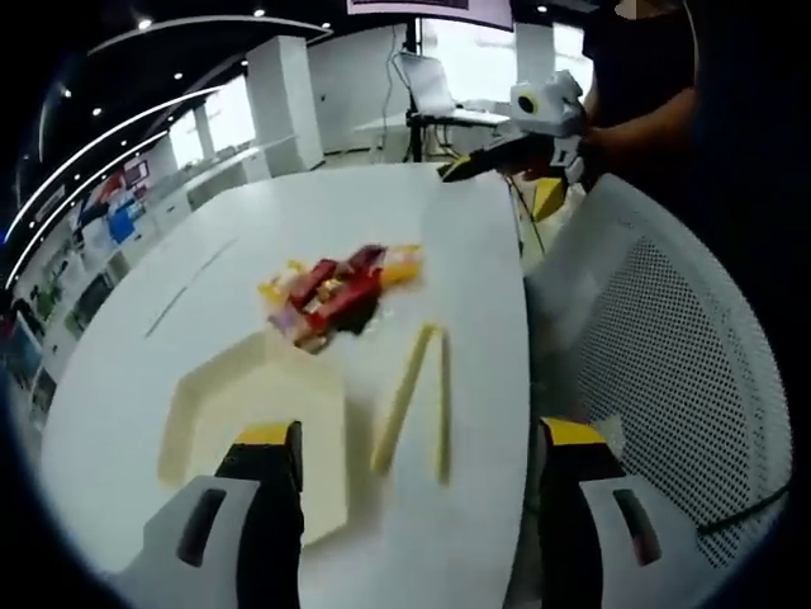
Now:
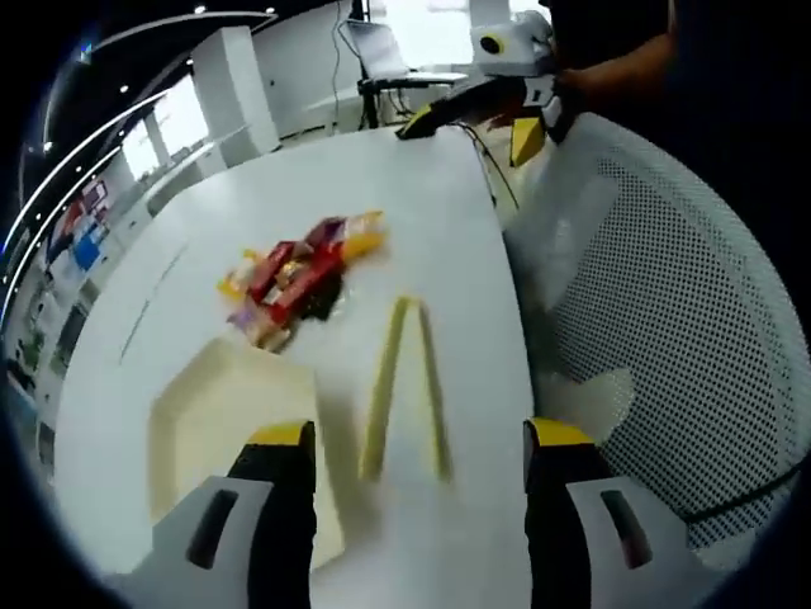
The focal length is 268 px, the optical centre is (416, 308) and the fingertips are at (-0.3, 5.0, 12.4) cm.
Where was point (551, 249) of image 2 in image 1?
[567, 296]
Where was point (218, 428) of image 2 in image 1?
[245, 411]
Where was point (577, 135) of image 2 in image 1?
[599, 193]
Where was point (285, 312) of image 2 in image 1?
[323, 322]
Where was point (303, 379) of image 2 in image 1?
[334, 382]
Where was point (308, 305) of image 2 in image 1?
[345, 319]
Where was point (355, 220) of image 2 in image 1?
[395, 250]
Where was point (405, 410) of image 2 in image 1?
[418, 420]
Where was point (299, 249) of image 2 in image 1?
[341, 268]
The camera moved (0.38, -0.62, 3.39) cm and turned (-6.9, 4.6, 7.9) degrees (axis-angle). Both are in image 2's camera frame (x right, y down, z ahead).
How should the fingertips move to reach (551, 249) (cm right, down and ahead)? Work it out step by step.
Match in image 1: (567, 296)
Lens distortion: too large to triangulate
Depth by eye ~ 22.5 cm
Right of the camera ~ 12.8 cm
Down from the camera ~ -5.6 cm
Offset = (right, down, depth) - fingertips = (12.8, -5.6, 22.5) - (-0.3, 5.0, 12.4) = (13.1, -10.6, 10.1) cm
Between the fingers? no
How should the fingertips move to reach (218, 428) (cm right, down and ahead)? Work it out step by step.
Match in image 1: (245, 411)
Lens distortion: too large to triangulate
Depth by eye ~ 16.3 cm
Right of the camera ~ -16.7 cm
Down from the camera ~ 10.1 cm
Offset = (right, down, depth) - fingertips = (-16.7, 10.1, 16.3) - (-0.3, 5.0, 12.4) = (-16.4, 5.1, 3.9) cm
Between the fingers? no
